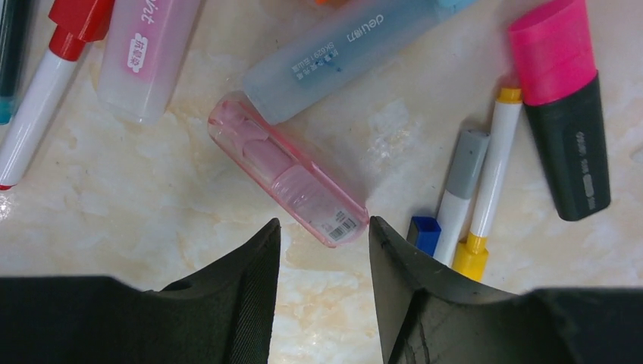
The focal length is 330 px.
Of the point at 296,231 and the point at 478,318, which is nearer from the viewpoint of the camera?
the point at 478,318

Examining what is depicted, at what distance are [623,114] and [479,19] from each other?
0.087 m

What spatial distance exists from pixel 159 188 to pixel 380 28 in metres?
0.118

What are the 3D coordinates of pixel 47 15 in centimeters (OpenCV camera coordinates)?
(-10.0, -6.0, 11.6)

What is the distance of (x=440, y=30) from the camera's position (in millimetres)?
126

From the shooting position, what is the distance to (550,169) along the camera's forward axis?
5.89 inches

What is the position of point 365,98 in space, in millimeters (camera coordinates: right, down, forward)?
(16, -35, 138)

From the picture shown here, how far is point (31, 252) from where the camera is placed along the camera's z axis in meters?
0.165

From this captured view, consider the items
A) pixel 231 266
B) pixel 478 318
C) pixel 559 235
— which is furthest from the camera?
pixel 559 235

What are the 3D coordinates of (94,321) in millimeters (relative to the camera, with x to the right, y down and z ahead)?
(-24, 14, 33)

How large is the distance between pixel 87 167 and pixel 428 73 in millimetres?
153

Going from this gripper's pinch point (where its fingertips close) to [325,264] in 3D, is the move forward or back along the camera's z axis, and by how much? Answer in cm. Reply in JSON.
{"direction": "forward", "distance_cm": 3.1}

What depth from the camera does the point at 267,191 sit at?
0.145 m

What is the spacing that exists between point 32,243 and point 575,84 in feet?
0.835

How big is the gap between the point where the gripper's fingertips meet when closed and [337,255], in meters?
0.036

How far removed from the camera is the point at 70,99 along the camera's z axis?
130mm

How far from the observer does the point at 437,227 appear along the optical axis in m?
0.162

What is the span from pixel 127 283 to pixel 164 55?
12.9 centimetres

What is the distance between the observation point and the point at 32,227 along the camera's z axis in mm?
158

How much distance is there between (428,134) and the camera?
147mm

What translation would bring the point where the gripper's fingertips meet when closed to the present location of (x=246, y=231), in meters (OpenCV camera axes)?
(-0.041, 0.006, 0.017)

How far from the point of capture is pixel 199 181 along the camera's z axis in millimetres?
151

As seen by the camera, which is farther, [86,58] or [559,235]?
[559,235]

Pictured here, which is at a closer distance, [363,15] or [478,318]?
[478,318]

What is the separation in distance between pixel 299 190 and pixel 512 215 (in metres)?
0.115

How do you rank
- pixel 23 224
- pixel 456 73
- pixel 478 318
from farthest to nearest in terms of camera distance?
pixel 23 224 > pixel 456 73 > pixel 478 318

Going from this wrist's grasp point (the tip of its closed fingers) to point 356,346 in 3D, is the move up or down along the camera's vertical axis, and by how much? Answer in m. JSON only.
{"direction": "down", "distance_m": 0.090}
